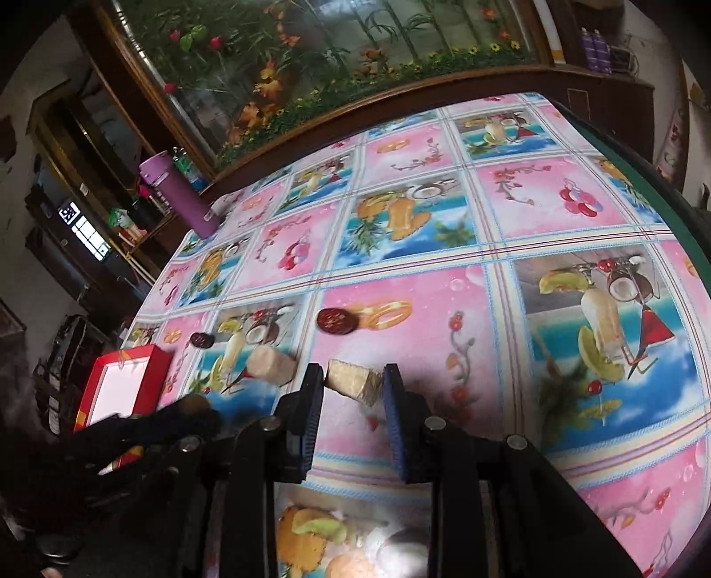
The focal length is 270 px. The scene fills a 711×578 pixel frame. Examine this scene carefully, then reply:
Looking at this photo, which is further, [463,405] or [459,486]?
[463,405]

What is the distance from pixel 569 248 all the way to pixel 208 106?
5.137 feet

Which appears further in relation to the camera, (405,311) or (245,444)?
(405,311)

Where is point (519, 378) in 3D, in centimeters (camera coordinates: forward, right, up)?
(12.0, 8.8, -4.1)

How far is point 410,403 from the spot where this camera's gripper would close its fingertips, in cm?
4.4

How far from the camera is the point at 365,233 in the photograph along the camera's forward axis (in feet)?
0.839

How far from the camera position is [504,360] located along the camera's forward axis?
13.0cm

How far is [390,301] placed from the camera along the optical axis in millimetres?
191

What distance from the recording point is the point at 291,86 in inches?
36.83

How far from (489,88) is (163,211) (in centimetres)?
196.2

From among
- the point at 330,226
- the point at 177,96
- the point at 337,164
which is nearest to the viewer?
the point at 330,226

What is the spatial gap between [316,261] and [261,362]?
12.0 cm

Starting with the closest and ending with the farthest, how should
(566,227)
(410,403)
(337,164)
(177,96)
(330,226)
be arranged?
(410,403), (566,227), (330,226), (337,164), (177,96)

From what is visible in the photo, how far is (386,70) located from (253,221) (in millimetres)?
986

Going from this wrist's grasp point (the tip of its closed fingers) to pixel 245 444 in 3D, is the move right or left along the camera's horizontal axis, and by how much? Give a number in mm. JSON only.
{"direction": "left", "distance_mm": 32}

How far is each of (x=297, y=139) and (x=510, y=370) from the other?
124.8 centimetres

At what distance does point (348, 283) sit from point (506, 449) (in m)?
0.175

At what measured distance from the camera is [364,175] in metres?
0.344

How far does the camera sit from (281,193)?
1.464ft

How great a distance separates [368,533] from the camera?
10.1 centimetres

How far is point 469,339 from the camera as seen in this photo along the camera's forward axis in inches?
5.83

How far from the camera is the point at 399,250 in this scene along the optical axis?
219 millimetres

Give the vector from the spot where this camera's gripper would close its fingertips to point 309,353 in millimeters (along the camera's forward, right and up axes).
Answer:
(64, -32, -2)

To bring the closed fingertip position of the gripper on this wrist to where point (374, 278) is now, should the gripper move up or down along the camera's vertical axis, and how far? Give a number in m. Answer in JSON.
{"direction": "up", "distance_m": 0.054}

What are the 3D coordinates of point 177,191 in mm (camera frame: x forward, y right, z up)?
(428, -345, 215)

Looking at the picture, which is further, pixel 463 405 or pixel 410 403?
pixel 463 405

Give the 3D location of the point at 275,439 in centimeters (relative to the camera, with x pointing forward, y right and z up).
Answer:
(7.3, -2.3, -4.2)
